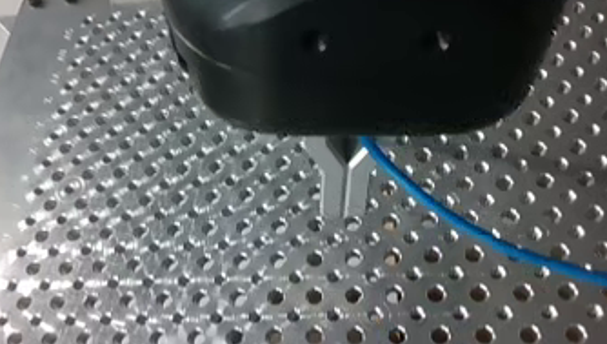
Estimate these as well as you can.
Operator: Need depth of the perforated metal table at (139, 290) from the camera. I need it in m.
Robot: It's roughly 0.296 meters from the lens.
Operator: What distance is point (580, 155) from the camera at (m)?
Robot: Approximately 0.295 meters.
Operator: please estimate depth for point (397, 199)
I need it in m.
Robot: Point (397, 199) sits about 0.298 meters away.
